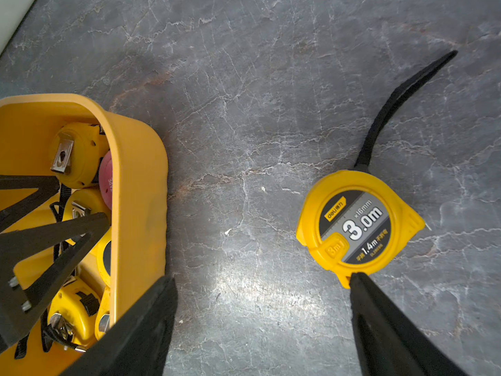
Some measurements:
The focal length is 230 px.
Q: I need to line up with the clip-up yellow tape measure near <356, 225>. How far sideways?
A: Estimate: 5.6 centimetres right.
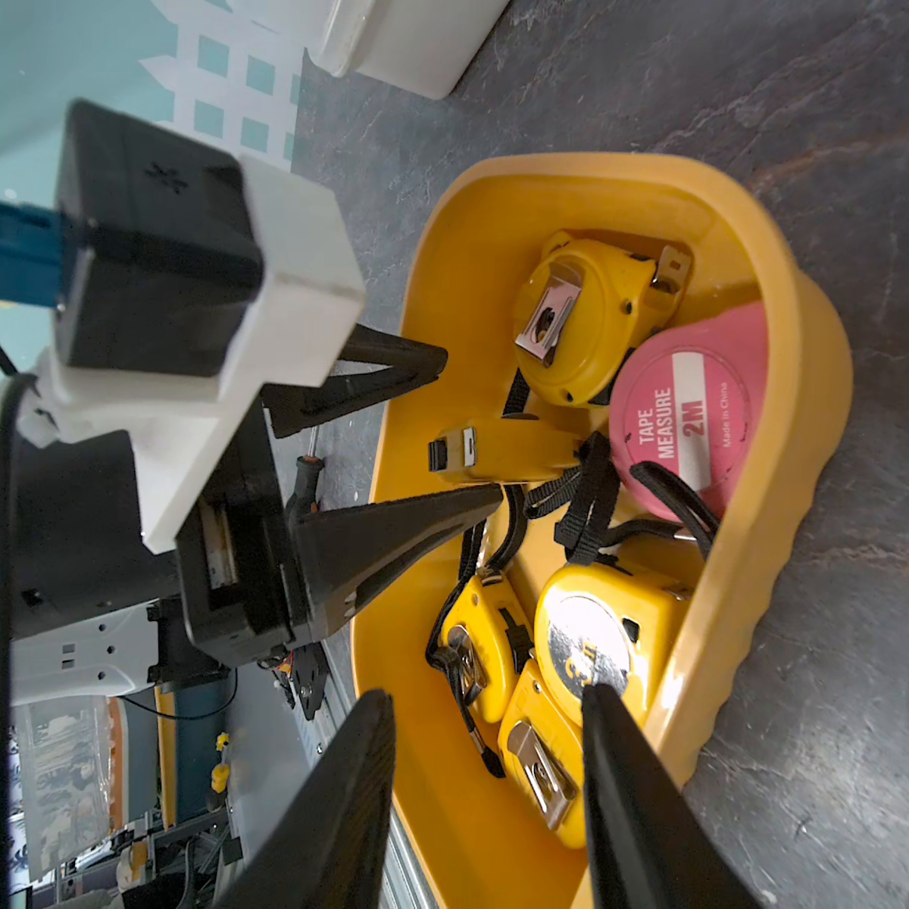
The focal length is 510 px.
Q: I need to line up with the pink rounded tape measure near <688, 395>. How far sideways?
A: Estimate: 6.2 centimetres right.
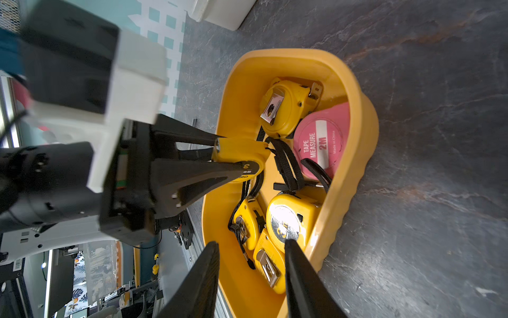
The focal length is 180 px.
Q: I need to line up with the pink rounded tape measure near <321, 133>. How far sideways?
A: Estimate: 6.1 centimetres right.
